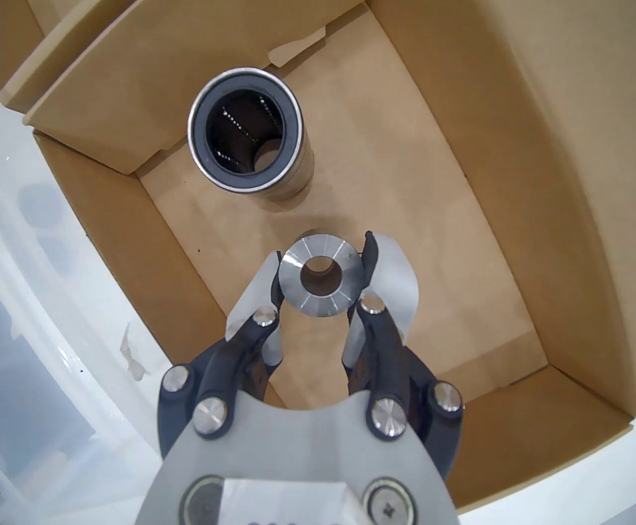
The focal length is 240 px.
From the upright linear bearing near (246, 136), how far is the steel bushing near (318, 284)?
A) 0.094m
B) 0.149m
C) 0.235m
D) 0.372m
A
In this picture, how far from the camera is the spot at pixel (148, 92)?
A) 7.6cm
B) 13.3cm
B
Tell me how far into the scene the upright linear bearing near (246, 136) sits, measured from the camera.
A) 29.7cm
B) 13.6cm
B
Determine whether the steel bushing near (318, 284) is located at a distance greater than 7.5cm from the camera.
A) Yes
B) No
A
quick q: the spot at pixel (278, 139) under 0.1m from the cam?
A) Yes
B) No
B
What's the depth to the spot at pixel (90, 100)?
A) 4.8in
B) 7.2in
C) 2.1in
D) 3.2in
A
